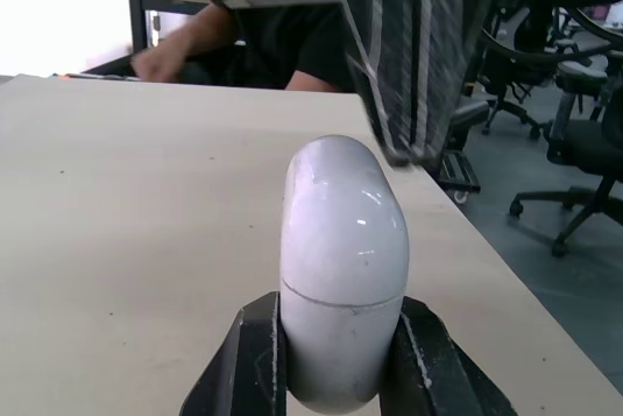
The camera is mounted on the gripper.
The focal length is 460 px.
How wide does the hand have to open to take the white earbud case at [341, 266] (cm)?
I'd estimate 2.0 cm.
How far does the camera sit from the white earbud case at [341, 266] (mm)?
It's about 65 mm away.
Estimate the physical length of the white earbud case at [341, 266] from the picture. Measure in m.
Probably 0.048 m.
